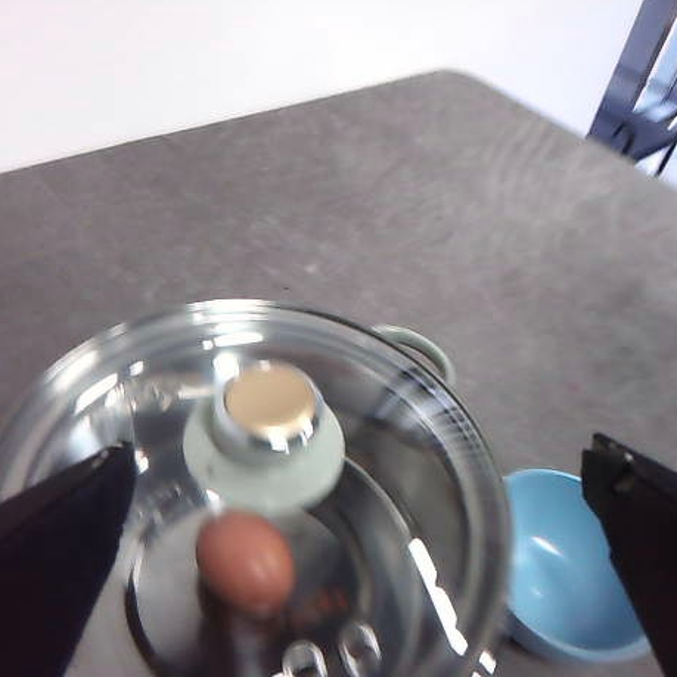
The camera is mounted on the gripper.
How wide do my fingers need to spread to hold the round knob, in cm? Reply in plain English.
Something like 4.6 cm.

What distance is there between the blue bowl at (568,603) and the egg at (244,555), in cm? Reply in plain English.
Roughly 22.1 cm in a straight line.

